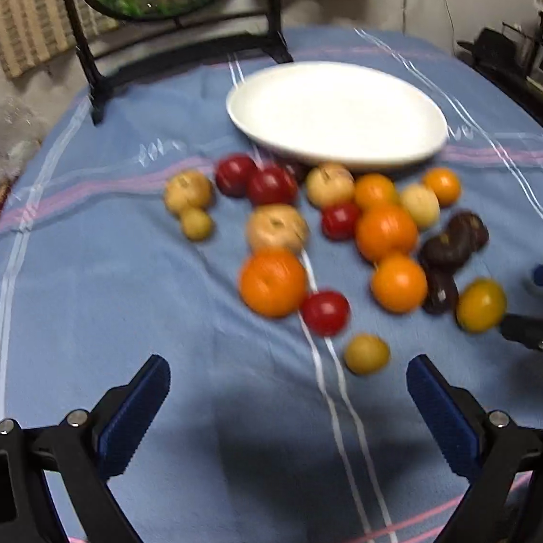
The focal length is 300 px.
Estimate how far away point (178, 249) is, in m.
0.228
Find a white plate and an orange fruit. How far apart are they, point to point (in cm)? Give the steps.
White plate: at (315, 112), depth ~ 32.1 cm
Orange fruit: at (272, 278), depth ~ 18.4 cm
Offset across the image ~ 20.4 cm
Depth offset = 32.1 - 18.4 = 13.7 cm
Straight-line distance = sqrt(offset across the image**2 + depth offset**2) = sqrt(20.4**2 + 13.7**2) = 24.6 cm
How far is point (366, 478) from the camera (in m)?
0.141
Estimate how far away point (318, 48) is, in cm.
45.2
